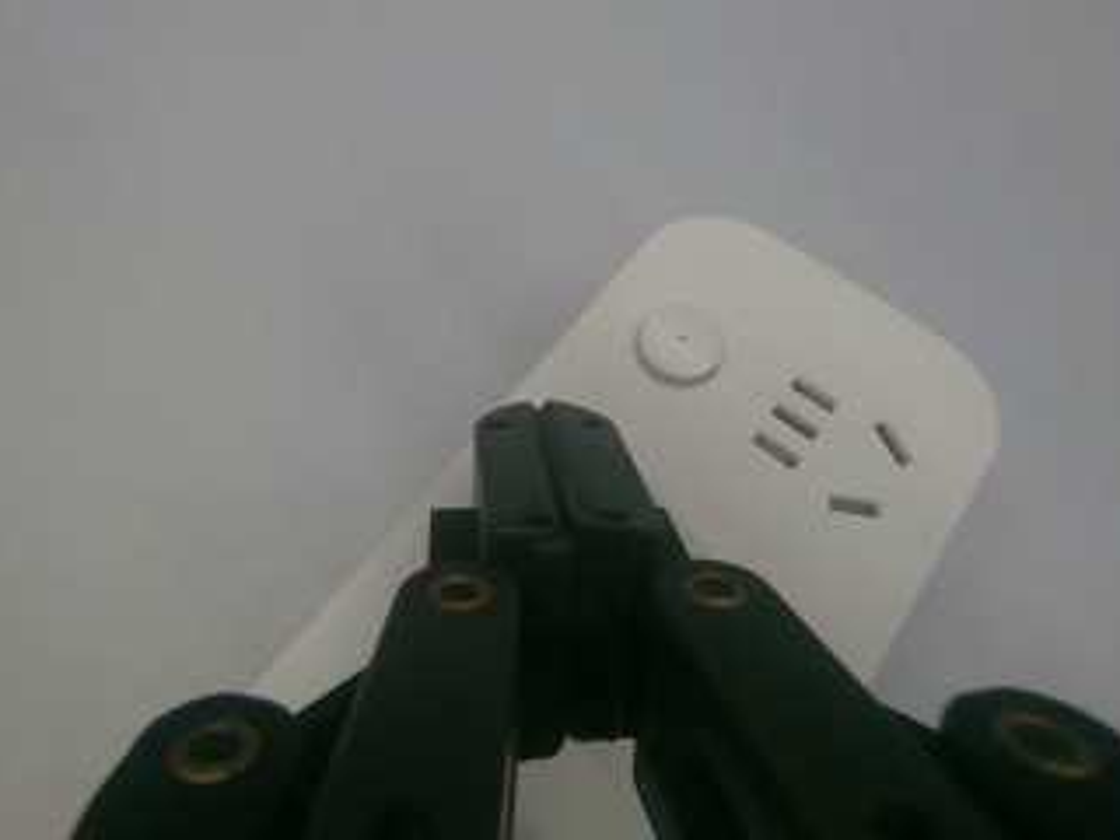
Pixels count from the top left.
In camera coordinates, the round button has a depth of 12.7 cm.
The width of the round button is 1.4 cm.
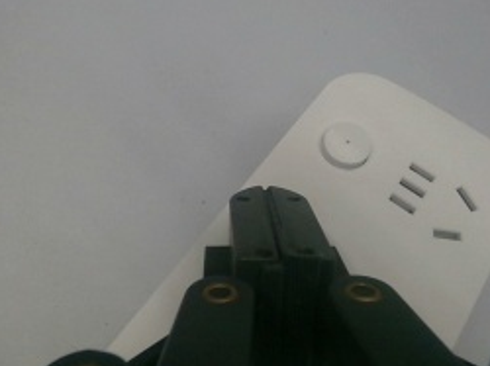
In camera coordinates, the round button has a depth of 12.5 cm.
